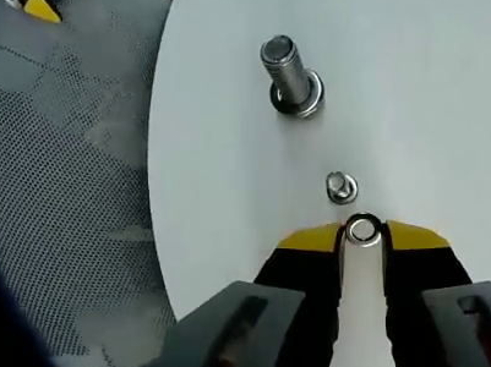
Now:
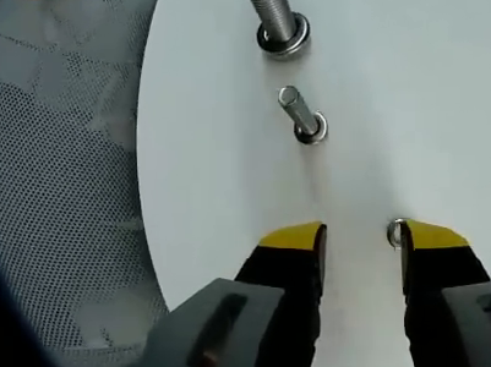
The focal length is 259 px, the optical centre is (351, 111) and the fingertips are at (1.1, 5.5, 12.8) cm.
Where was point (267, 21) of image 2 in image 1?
[280, 82]
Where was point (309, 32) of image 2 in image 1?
[322, 92]
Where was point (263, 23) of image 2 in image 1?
[276, 83]
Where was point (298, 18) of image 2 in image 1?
[311, 77]
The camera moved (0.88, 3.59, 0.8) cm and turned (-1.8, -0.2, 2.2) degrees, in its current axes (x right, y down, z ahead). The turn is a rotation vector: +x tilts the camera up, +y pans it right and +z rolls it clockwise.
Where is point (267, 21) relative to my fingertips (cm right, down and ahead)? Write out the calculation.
Same point in image 1: (280, 82)
Lens distortion: too large to triangulate
Depth ≈ 14.4 cm
Right of the camera ≈ -5.1 cm
Down from the camera ≈ -5.4 cm
From the fingertips = (right, down, depth) − fingertips = (-5.1, -5.4, 14.4) − (1.1, 5.5, 12.8) = (-6.2, -10.9, 1.6) cm
Between the fingers? no
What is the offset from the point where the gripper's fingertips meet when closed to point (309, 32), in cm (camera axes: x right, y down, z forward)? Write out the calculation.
Same point in image 1: (322, 92)
Lens distortion: small
With the camera's turn undone = (322, 92) rotated by (1.8, 0.2, -2.2) degrees = (322, 85)
Parallax in y = 85 − 32 = 53 px
Pixels from centre = 85 − 111 = -26 px
Depth = (focal length × move down − pixels from centre × move ahead) / parallax = (259 × 3.59 − (-26) × 0.8) / 53 = (929.81 − (-20.8)) / 53 = 950.61 / 53 = 17.9 cm
Right of the camera ≈ -3.0 cm
Down from the camera ≈ -5.7 cm
From the fingertips = (right, down, depth) − fingertips = (-3.0, -5.7, 17.9) − (1.1, 5.5, 12.8) = (-4.1, -11.2, 5.1) cm
Between the fingers? no
